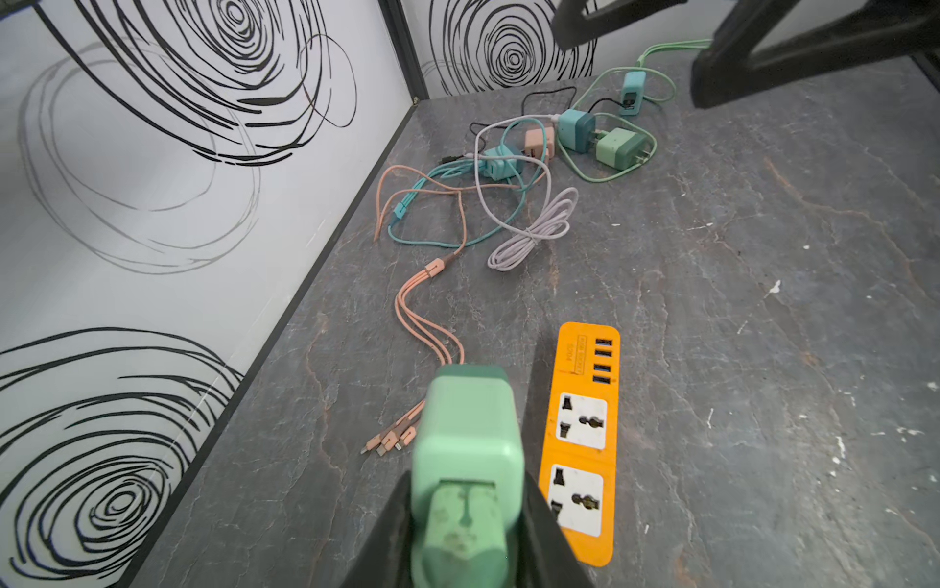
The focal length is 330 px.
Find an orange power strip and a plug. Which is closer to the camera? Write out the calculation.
Orange power strip: pixel (579, 450), depth ≈ 23.3 cm
Plug: pixel (634, 80), depth ≈ 45.1 cm
Depths: 23.3 < 45.1
Closer to the camera: orange power strip
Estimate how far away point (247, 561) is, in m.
0.28
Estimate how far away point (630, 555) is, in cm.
21.9
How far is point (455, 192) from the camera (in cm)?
47.8
